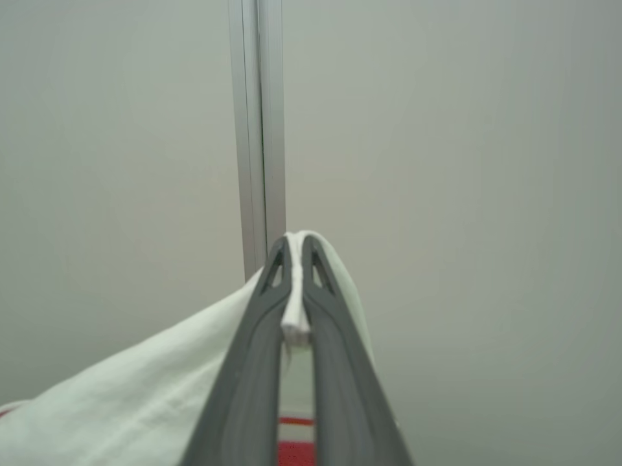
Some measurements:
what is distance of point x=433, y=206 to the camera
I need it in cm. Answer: 42.4
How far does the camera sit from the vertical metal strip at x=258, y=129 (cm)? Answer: 43.1
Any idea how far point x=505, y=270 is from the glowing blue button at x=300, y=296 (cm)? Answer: glowing blue button not visible
